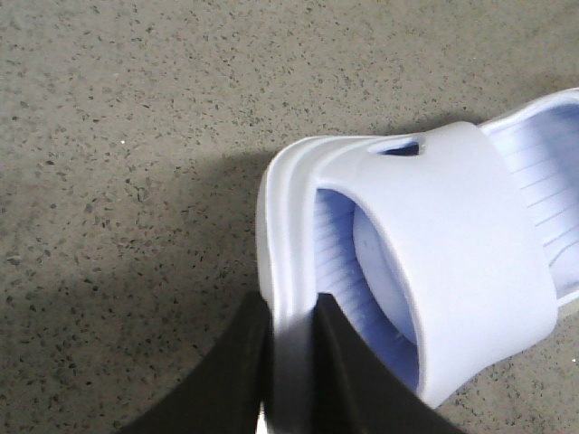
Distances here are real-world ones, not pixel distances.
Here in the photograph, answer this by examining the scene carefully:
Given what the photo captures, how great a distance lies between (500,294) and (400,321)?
3.8 centimetres

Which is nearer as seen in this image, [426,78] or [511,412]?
[511,412]

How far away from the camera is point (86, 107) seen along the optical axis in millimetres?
207

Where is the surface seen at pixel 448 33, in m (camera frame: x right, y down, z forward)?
(0.128, -0.135, 0.364)

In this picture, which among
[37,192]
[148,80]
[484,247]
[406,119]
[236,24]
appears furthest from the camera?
[406,119]

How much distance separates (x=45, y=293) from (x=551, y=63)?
456 millimetres

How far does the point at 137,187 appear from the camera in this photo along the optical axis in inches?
8.11

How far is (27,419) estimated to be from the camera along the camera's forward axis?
161 millimetres

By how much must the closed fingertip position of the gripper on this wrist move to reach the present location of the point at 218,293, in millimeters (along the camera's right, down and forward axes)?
(-33, 11, 91)

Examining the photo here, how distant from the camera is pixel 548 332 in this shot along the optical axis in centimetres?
18.1

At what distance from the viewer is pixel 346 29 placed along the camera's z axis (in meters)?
0.308

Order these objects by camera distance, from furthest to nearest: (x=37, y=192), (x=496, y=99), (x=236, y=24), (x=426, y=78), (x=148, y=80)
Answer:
(x=496, y=99), (x=426, y=78), (x=236, y=24), (x=148, y=80), (x=37, y=192)

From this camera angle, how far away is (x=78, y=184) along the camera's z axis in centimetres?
19.4

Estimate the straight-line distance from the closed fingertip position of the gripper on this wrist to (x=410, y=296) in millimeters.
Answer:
47

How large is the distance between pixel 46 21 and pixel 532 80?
15.00 inches

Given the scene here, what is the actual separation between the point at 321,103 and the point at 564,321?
228mm

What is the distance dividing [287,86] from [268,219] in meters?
0.165

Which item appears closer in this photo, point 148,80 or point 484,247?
point 484,247

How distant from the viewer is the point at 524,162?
9.64 inches

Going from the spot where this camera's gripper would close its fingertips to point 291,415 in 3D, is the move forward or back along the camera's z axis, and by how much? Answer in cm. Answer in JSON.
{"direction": "back", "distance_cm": 1.9}

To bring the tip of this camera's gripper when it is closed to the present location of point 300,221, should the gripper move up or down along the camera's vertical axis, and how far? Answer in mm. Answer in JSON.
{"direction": "up", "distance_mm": 27}

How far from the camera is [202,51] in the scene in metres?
0.247

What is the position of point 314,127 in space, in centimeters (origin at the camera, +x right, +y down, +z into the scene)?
(1.4, -4.3, 26.6)

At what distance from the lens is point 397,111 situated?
12.00 inches

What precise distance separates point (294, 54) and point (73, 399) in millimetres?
215

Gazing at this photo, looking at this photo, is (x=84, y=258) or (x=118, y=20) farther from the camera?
(x=118, y=20)

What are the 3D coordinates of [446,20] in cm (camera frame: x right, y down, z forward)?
(12.8, -14.7, 36.8)
